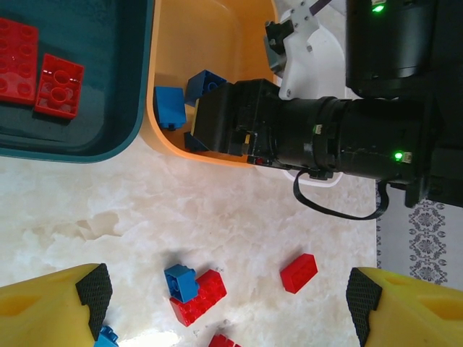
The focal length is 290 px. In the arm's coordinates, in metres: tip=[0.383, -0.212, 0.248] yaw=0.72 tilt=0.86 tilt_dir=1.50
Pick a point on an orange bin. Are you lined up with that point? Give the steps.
Orange bin: at (210, 37)
Going straight down, the gripper lands at: (74, 230)
Offset right in the image ≈ 0.145 m
Offset up in the image ≈ 0.250 m
Image right, in the arm's axes = (cos(yaw), sin(yaw)) = (cos(0.72), sin(0.72)) = (0.752, 0.659)
Image up, in the arm's axes = (-sin(yaw), cos(yaw)) = (-0.659, 0.752)
Move = offset right · image right + offset up · image up = 0.145 · (0.752, 0.659) + 0.250 · (-0.659, 0.752) = (-0.056, 0.284) m
Goal = tip + move = (0.383, -0.212) + (-0.056, 0.284) = (0.327, 0.072) m
Length of the move = √((-0.056)² + 0.284²) = 0.289 m
Lined up (within 0.02 m)? 0.289 ≥ 0.02, so no
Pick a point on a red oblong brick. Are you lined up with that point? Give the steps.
Red oblong brick: at (202, 297)
Going straight down, the gripper lands at: (74, 230)
Offset right in the image ≈ 0.136 m
Offset up in the image ≈ -0.080 m
Image right, in the arm's axes = (cos(yaw), sin(yaw)) = (cos(0.72), sin(0.72)) = (0.752, 0.659)
Image up, in the arm's axes = (-sin(yaw), cos(yaw)) = (-0.659, 0.752)
Move = offset right · image right + offset up · image up = 0.136 · (0.752, 0.659) + (-0.080) · (-0.659, 0.752) = (0.155, 0.029) m
Goal = tip + move = (0.383, -0.212) + (0.155, 0.029) = (0.538, -0.183) m
Length of the move = √(0.155² + 0.029²) = 0.158 m
Lined up (within 0.02 m)? 0.158 ≥ 0.02, so no
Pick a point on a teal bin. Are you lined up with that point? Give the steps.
Teal bin: at (108, 43)
Going straight down, the gripper lands at: (74, 230)
Offset right in the image ≈ 0.018 m
Offset up in the image ≈ 0.194 m
Image right, in the arm's axes = (cos(yaw), sin(yaw)) = (cos(0.72), sin(0.72)) = (0.752, 0.659)
Image up, in the arm's axes = (-sin(yaw), cos(yaw)) = (-0.659, 0.752)
Move = offset right · image right + offset up · image up = 0.018 · (0.752, 0.659) + 0.194 · (-0.659, 0.752) = (-0.114, 0.158) m
Goal = tip + move = (0.383, -0.212) + (-0.114, 0.158) = (0.269, -0.054) m
Length of the move = √((-0.114)² + 0.158²) = 0.195 m
Lined up (within 0.02 m)? 0.195 ≥ 0.02, so no
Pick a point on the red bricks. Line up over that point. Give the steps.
Red bricks: at (58, 85)
Going straight down, the gripper lands at: (74, 230)
Offset right in the image ≈ -0.027 m
Offset up in the image ≈ 0.127 m
Image right, in the arm's axes = (cos(yaw), sin(yaw)) = (cos(0.72), sin(0.72)) = (0.752, 0.659)
Image up, in the arm's axes = (-sin(yaw), cos(yaw)) = (-0.659, 0.752)
Move = offset right · image right + offset up · image up = -0.027 · (0.752, 0.659) + 0.127 · (-0.659, 0.752) = (-0.104, 0.078) m
Goal = tip + move = (0.383, -0.212) + (-0.104, 0.078) = (0.279, -0.134) m
Length of the move = √((-0.104)² + 0.078²) = 0.130 m
Lined up to begin with (within 0.02 m)? 0.130 ≥ 0.02, so no
